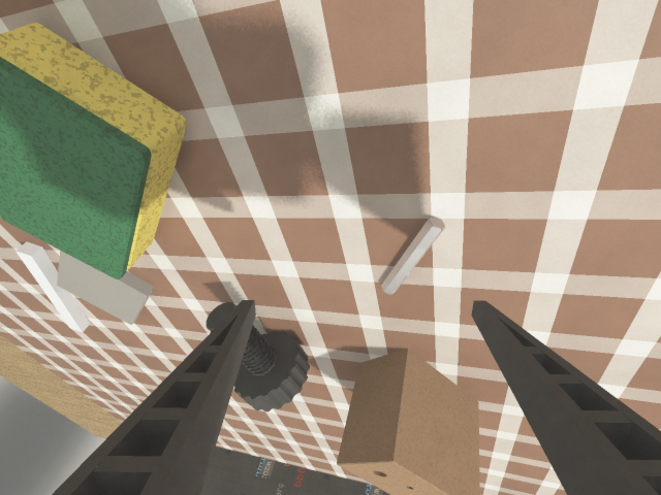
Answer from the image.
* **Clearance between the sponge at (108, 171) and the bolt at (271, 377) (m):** 0.05 metres
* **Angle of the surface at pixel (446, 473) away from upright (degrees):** 0°
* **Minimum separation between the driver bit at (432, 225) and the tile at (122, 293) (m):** 0.16 metres
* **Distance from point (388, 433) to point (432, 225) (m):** 0.12 metres
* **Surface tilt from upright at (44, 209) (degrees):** 90°
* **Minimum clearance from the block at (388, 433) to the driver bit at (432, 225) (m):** 0.06 metres
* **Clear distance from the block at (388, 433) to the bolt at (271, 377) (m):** 0.03 metres
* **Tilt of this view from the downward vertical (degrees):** 47°
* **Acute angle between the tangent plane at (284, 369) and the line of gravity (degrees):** 0°
